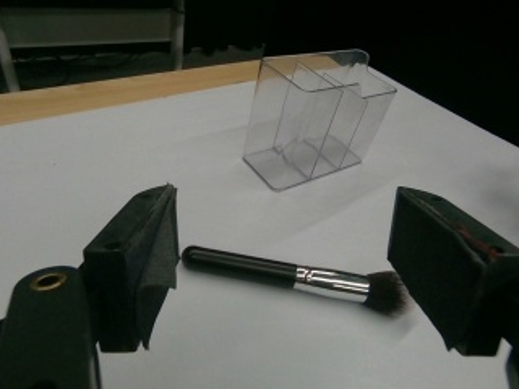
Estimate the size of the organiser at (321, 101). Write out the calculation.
Real size ≈ 13.2 cm
Opposite edges: (249, 126), (384, 114)
Size in pixels = √((384 − 249)² + (126 − 114)²) = 136 px
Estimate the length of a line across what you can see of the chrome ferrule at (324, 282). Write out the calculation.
Real size ≈ 5.1 cm
Opposite edges: (295, 277), (368, 290)
Size in pixels = √((368 − 295)² + (290 − 277)²) = 74 px
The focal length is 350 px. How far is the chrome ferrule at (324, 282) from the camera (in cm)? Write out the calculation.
Distance from the camera = focal length × real size ÷ size in pixels = 350 × 5.1 ÷ 74 = 24.1 cm
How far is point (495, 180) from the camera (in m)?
0.413
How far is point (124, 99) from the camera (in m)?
0.432
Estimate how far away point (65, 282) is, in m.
0.066
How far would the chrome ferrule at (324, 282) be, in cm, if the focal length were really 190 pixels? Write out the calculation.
Distance from the camera = focal length × real size ÷ size in pixels = 190 × 5.1 ÷ 74 = 13.1 cm
